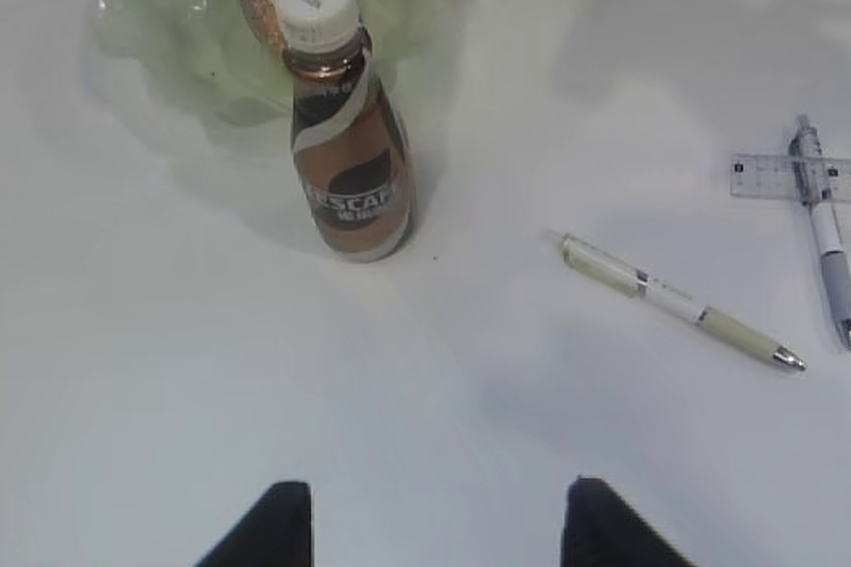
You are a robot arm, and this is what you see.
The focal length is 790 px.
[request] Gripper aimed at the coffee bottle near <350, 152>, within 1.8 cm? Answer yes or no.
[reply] No
